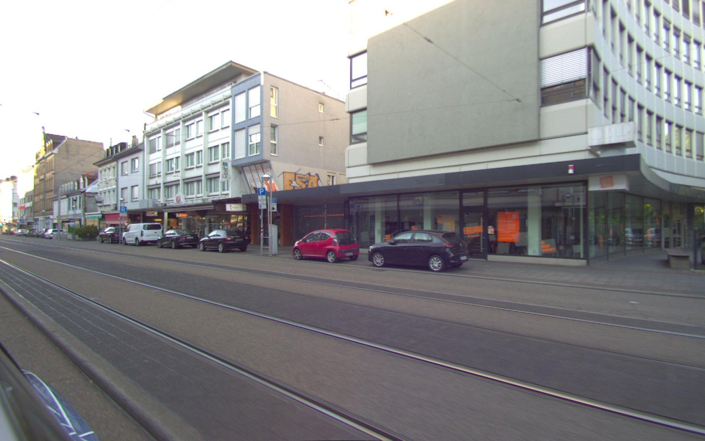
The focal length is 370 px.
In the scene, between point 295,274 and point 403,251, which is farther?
point 403,251

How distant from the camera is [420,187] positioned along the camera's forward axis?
16293 millimetres

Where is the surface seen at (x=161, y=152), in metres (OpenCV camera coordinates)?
(-19.62, -6.85, 38.73)

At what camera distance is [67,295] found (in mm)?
7615

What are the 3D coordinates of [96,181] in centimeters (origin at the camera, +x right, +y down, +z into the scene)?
(-4159, -609, 6078)

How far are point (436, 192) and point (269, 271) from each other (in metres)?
9.09

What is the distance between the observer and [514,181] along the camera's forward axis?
14171mm

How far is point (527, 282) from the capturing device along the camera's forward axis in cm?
1062

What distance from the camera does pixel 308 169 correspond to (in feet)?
98.7

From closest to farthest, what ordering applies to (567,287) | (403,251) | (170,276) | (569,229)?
(567,287) → (170,276) → (403,251) → (569,229)

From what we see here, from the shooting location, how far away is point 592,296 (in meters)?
8.33

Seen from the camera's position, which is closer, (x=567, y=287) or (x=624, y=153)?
(x=567, y=287)

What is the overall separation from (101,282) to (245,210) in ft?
60.7

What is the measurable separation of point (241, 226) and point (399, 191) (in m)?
21.0

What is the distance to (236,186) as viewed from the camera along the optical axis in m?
30.0

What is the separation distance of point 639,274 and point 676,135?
18437 millimetres

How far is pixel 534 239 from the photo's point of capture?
15002 millimetres

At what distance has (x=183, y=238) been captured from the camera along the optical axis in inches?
1059

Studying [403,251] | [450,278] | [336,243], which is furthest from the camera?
[336,243]

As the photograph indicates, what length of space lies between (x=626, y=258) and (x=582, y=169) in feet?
25.9

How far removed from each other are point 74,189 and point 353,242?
70.3m

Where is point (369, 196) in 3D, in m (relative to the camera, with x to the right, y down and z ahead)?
(1.29, -1.24, 20.47)

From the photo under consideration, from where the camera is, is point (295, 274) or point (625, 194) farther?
point (625, 194)
